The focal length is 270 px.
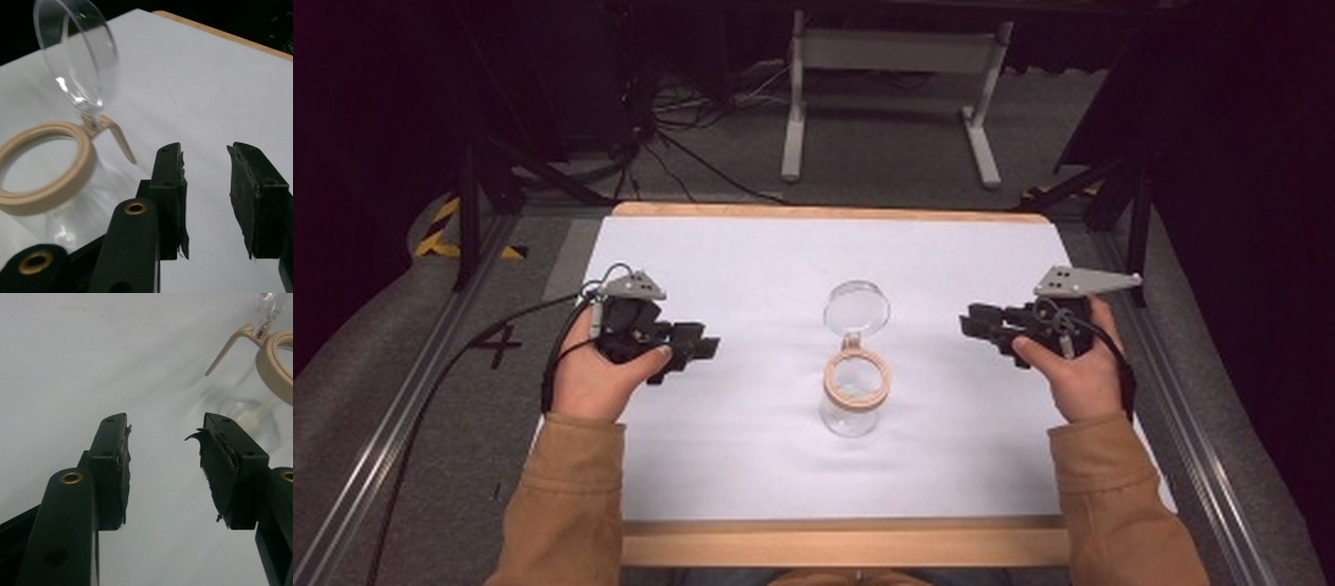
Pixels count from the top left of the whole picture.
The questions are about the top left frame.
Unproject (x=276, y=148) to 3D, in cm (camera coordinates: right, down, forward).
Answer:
(14.6, 0.2, 28.2)

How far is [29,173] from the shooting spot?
0.328m

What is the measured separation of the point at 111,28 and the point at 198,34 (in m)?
0.188

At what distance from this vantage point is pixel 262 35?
4.237ft

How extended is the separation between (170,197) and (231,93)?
1.051ft

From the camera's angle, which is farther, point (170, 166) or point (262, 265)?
point (262, 265)

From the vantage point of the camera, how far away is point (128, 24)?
565 millimetres

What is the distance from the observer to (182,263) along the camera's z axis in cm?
22.2

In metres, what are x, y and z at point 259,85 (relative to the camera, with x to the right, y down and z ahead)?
(0.161, -0.087, 0.360)

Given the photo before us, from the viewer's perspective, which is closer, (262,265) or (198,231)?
(262,265)

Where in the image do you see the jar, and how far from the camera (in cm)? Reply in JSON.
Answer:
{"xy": [39, 170], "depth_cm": 32.9}

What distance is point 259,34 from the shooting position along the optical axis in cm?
129.2

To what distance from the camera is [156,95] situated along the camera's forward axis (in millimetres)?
387

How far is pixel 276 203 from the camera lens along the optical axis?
6.7cm

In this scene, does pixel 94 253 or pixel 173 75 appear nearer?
pixel 94 253

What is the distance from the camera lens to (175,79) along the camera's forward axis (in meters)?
0.406

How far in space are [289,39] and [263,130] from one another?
1.456 m

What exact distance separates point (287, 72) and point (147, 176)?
266 millimetres
